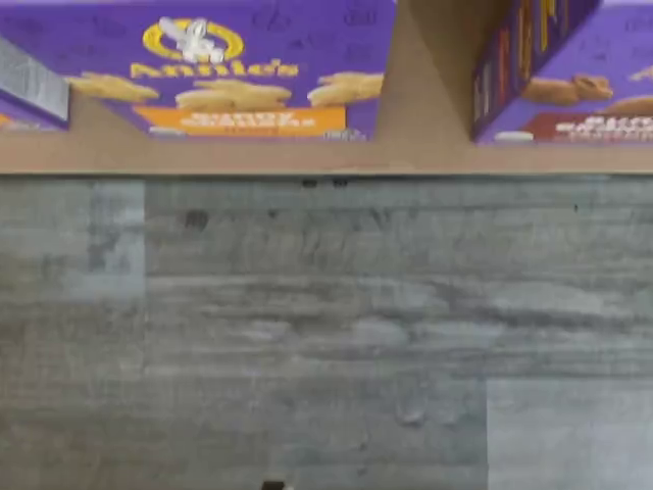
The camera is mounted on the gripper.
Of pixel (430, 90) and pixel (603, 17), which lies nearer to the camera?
Pixel (603, 17).
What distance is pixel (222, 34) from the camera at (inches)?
8.2 in.
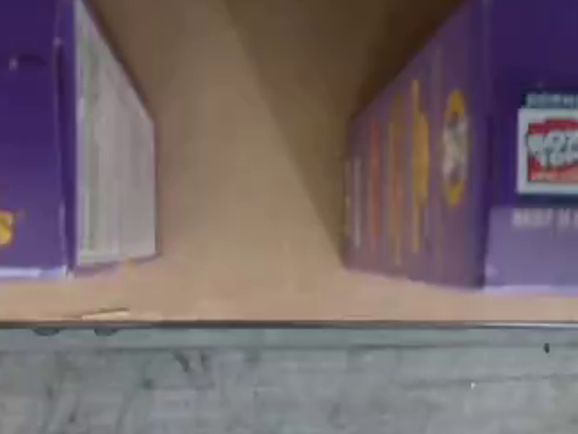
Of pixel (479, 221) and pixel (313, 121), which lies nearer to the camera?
Pixel (479, 221).
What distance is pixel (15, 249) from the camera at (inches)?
6.1 in.
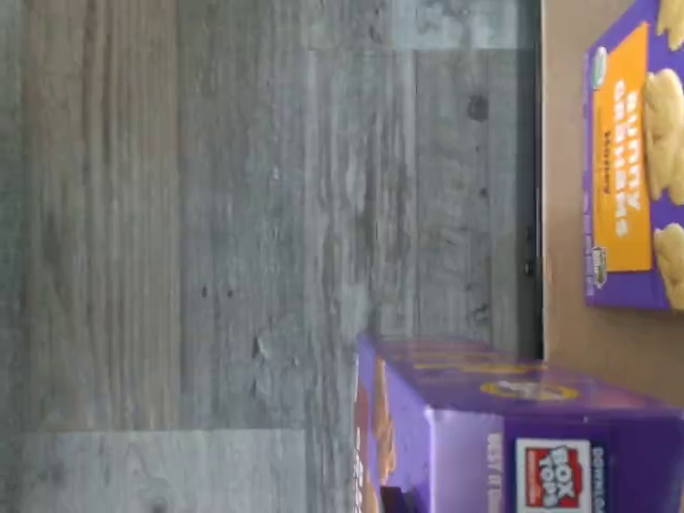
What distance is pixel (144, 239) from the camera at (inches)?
16.6 in.
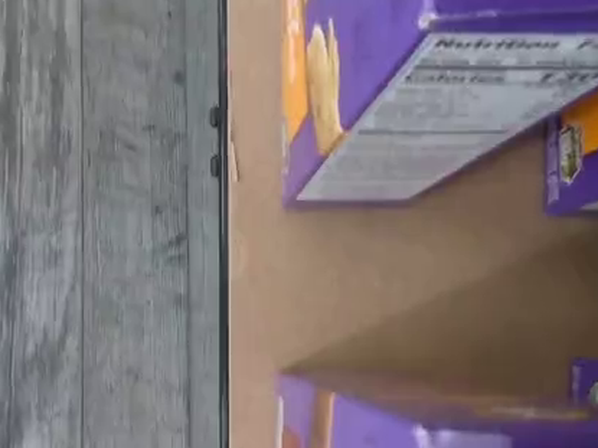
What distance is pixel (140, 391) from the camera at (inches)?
15.0 in.
